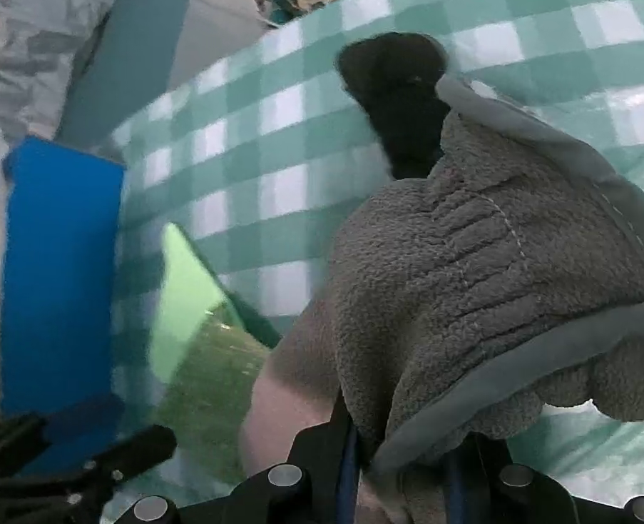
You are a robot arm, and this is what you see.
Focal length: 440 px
Q1. Depth comparison between the point at (322, 215) and the point at (414, 340): which is farther?
A1. The point at (322, 215)

Q2. The point at (166, 300) closer than the point at (105, 68)? (Y/N)
A2. Y

Q3. I'd like to know the distance between the point at (322, 215) and the point at (414, 340). Roughly is fine.
A3. Around 16cm

Q4. how much deeper in the frame is the point at (237, 357) than the point at (416, 464)
Roughly is fine.
A4. Around 14cm

